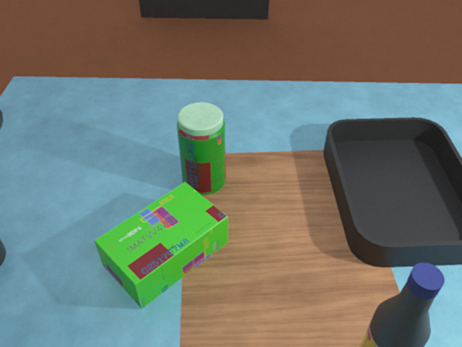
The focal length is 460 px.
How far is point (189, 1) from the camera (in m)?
2.87
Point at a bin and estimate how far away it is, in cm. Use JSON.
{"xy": [397, 190], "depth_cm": 82.4}
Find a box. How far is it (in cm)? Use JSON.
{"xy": [162, 243], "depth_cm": 66.3}
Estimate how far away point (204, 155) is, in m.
0.74
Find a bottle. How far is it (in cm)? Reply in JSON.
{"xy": [406, 311], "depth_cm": 45.8}
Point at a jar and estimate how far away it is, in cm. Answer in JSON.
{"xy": [202, 147], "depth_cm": 73.2}
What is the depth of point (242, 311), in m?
0.66
